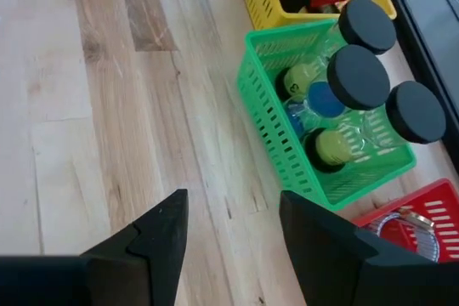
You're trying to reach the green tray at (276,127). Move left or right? Right, as far as I can tell.
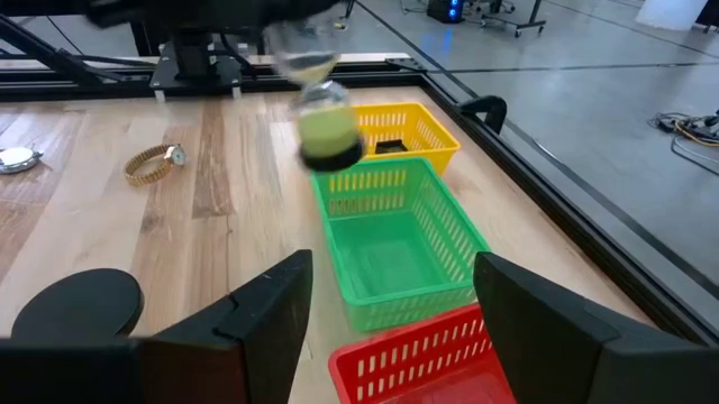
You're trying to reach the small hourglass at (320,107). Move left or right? Left, as far as I can tell.
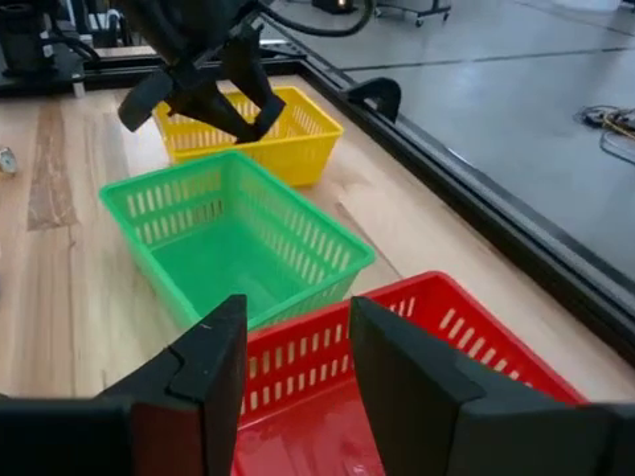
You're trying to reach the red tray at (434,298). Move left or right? Right, as far as I can tell.
